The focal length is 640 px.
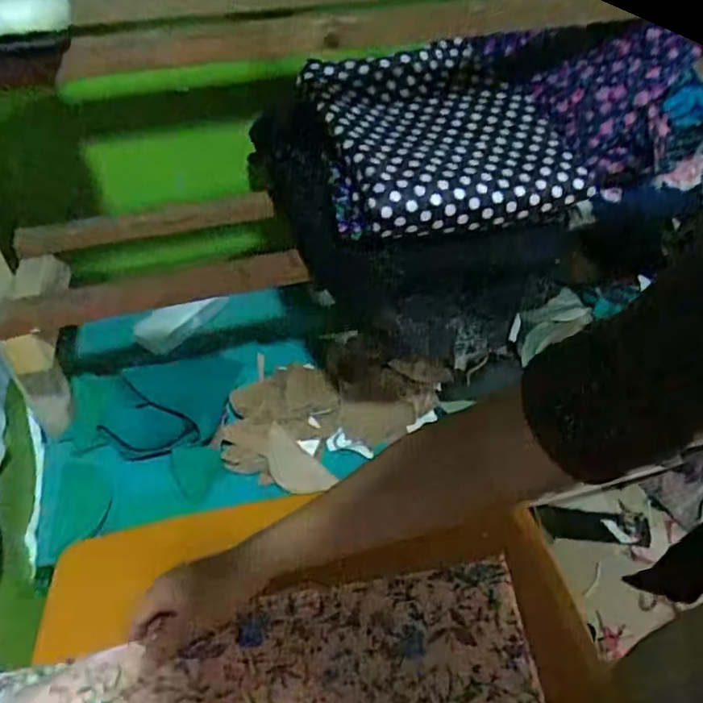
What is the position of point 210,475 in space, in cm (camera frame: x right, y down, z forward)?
(-17.0, 15.0, 77.5)

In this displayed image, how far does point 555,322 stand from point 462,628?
0.500 metres

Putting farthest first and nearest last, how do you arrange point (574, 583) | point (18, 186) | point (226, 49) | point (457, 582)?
1. point (574, 583)
2. point (18, 186)
3. point (226, 49)
4. point (457, 582)

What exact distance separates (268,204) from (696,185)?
487mm

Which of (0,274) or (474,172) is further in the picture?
(0,274)

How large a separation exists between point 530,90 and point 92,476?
2.255ft

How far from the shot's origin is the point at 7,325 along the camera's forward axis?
0.656 metres

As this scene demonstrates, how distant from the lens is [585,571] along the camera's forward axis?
1.244 m

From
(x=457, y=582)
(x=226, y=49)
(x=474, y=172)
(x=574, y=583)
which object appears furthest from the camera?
(x=574, y=583)

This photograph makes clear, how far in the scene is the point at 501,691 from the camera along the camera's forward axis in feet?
1.554

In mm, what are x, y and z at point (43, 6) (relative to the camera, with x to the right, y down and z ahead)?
(-226, -254, 471)

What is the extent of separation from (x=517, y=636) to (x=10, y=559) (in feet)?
2.215

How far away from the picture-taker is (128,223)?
2.549ft

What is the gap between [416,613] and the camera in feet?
1.708

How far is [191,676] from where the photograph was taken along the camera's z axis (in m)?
0.501

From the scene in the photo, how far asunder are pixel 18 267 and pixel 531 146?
60.9cm

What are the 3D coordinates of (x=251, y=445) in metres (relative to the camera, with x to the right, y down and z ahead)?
(-0.125, 0.117, 0.797)

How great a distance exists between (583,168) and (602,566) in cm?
90.5

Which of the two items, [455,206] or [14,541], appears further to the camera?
[14,541]

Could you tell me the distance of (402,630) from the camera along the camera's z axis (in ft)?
1.694

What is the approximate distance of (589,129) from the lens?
0.638 m

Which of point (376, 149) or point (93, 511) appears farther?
point (93, 511)

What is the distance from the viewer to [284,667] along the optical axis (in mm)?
523
